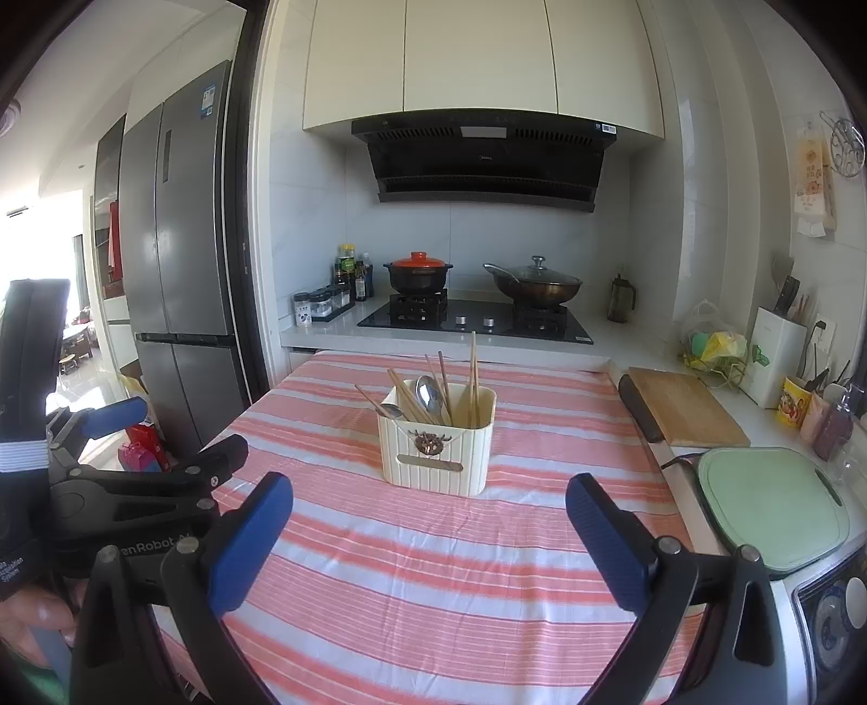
1. How wide is the red-lidded pot, so I know how far to open the claw?
a) 136 millimeters
b) 91 millimeters
c) 201 millimeters
d) 299 millimeters
c
2. Depth to the spoon at pixel (426,388), please.
a) 2292 millimeters
b) 535 millimeters
c) 258 millimeters
d) 1107 millimeters
b
